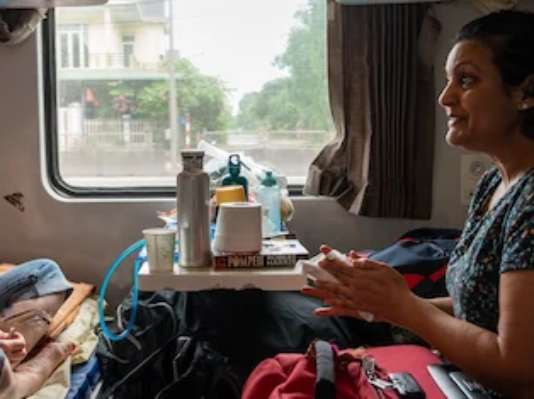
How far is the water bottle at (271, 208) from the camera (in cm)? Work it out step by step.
Edges: (267, 170), (271, 237)
Physical size across the line of sight ≈ 22.0 cm
Size in the image = √((271 - 267)² + (237 - 170)²) = 67 px
Focal length ≈ 680 px
Depth = focal length · physical size / size in the image = 680 · 22.0 / 67 = 223.3 cm
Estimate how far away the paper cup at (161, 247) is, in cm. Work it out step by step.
Edges: (159, 228), (159, 273)
Physical size across the line of sight ≈ 12.0 cm
Size in the image = 273 - 228 = 45 px
Depth = focal length · physical size / size in the image = 680 · 12.0 / 45 = 181.3 cm
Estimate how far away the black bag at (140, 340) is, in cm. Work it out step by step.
Edges: (97, 358), (182, 297)
Physical size across the line of sight ≈ 34.4 cm
Size in the image = √((182 - 97)² + (358 - 297)²) = 105 px
Depth = focal length · physical size / size in the image = 680 · 34.4 / 105 = 222.8 cm
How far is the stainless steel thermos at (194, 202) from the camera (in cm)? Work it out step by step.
Edges: (191, 149), (194, 269)
Physical size across the line of sight ≈ 32.3 cm
Size in the image = √((194 - 191)² + (269 - 149)²) = 120 px
Depth = focal length · physical size / size in the image = 680 · 32.3 / 120 = 183.0 cm
